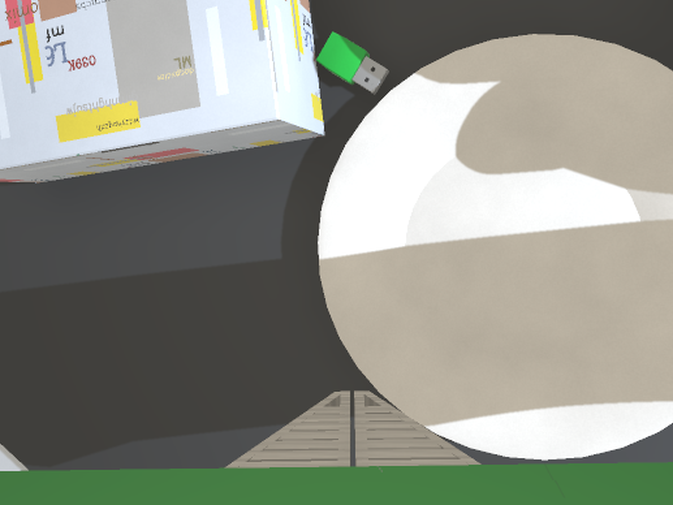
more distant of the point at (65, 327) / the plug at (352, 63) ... The point at (65, 327)
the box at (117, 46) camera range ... 19.7cm
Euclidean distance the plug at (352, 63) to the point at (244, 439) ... 19.9cm
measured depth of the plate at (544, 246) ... 20.6cm
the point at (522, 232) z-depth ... 20.8cm
